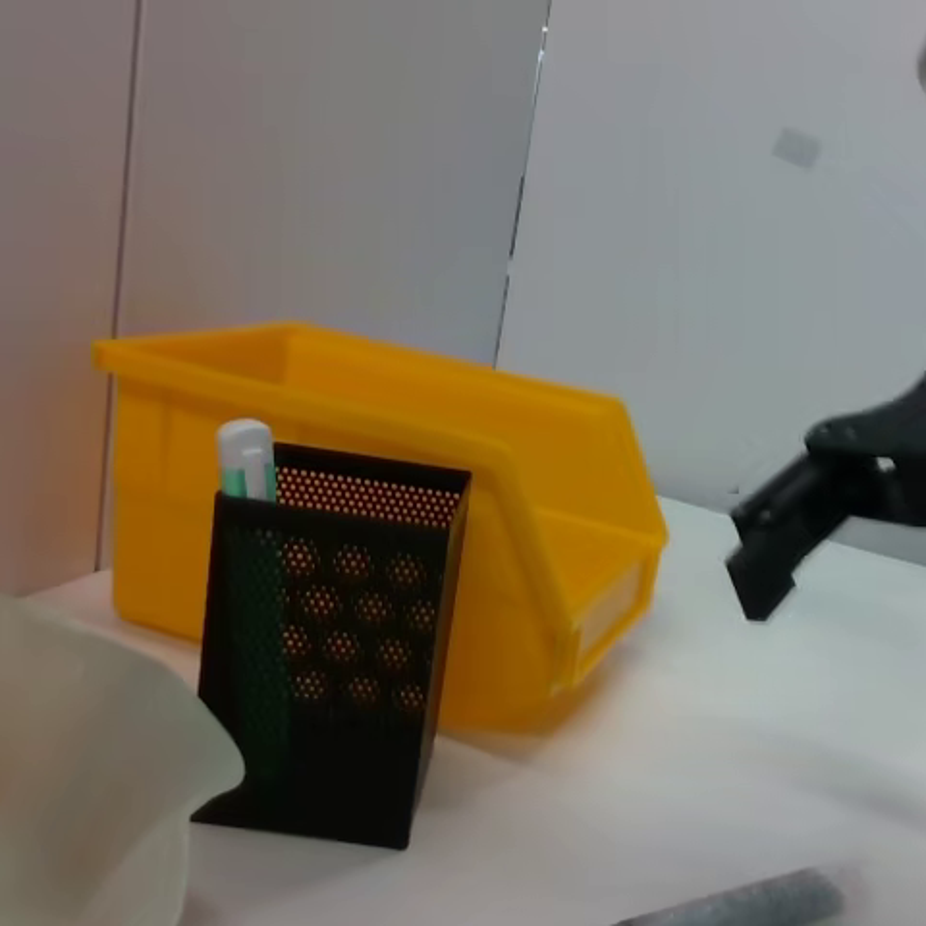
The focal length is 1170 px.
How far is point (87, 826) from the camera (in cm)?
32.9
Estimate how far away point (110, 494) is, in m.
0.55
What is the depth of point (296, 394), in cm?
44.9
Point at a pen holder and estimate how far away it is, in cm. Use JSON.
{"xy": [334, 577], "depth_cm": 35.7}
